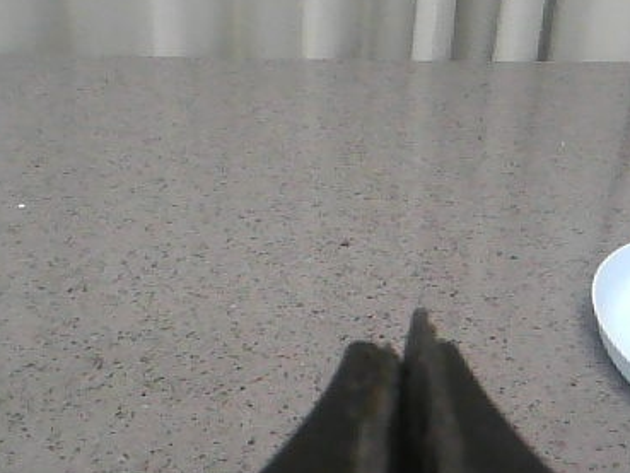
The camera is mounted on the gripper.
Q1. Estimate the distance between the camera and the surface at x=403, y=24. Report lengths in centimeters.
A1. 80.6

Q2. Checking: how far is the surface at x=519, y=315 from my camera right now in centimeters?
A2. 42.4

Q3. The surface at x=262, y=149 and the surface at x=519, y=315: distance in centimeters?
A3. 24.8

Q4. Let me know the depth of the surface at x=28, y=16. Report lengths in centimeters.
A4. 74.3

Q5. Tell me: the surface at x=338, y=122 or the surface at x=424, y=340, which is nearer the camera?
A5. surface at x=424, y=340

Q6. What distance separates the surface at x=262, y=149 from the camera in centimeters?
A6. 59.9

